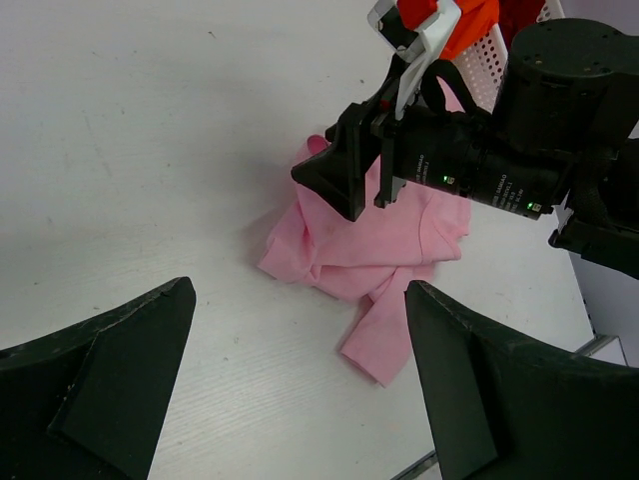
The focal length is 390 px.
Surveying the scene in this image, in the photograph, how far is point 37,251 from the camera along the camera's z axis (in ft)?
1.027

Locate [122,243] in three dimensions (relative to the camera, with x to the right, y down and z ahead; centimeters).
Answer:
(-16.8, 0.0, 34.6)

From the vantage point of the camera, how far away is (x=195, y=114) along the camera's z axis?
1.321 feet

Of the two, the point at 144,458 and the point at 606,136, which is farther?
the point at 606,136

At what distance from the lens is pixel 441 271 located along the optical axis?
541mm

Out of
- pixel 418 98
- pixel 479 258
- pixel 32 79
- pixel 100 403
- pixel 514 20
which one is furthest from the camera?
pixel 514 20

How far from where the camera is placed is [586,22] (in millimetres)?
205

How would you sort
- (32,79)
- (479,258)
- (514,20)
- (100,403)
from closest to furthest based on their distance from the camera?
1. (100,403)
2. (32,79)
3. (479,258)
4. (514,20)

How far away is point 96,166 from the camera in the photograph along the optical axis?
13.64 inches

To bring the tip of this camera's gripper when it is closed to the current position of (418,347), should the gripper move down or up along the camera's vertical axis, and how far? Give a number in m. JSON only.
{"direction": "down", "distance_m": 0.018}

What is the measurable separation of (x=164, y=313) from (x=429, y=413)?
0.291 feet

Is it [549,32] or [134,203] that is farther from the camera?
[134,203]

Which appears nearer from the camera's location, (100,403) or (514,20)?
(100,403)

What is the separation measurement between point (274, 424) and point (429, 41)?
1.151 feet

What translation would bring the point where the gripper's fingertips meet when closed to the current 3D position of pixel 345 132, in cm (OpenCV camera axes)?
(2.9, -9.6, 12.9)

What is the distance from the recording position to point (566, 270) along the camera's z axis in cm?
70.4

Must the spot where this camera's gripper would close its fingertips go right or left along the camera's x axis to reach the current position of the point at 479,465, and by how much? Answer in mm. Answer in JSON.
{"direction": "right", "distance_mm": 42}

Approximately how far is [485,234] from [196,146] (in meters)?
0.447

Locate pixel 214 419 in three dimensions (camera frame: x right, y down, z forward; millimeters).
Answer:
(-90, 160, 357)

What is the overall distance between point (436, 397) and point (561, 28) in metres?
0.207

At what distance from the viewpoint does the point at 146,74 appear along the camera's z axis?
15.15 inches

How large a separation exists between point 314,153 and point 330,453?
1.046 ft

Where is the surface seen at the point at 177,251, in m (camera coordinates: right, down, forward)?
(-0.127, 0.007, 0.368)

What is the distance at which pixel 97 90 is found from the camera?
0.359 metres

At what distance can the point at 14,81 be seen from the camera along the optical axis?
1.073 ft

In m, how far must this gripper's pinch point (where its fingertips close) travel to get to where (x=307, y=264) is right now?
0.236

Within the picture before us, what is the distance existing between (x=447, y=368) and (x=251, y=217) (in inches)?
13.00
